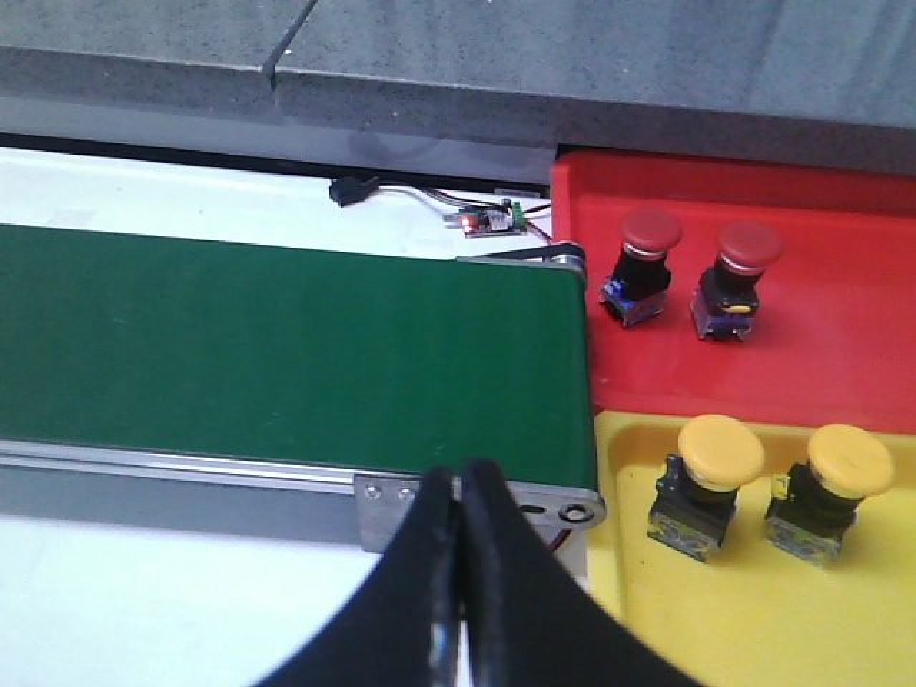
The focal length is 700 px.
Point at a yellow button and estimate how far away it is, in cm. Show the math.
Location: (853, 465)
Edges: (851, 425), (851, 497)
Span in the image = 497 - 425 = 72 px
Real span ≈ 3.5 cm
Distance = focal length · real span / span in the image = 700 · 3.5 / 72 = 34.0 cm
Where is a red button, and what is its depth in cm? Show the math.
Location: (650, 229)
Edges: (621, 230), (680, 230)
Span in the image = 680 - 621 = 59 px
Real span ≈ 3.5 cm
Distance = focal length · real span / span in the image = 700 · 3.5 / 59 = 41.5 cm
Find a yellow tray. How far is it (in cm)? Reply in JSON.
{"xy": [759, 616], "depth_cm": 34.4}
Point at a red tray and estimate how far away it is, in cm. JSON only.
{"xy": [827, 357], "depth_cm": 45.7}
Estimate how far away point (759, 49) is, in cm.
57.8
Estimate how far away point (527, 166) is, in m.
0.576
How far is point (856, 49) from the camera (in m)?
0.585
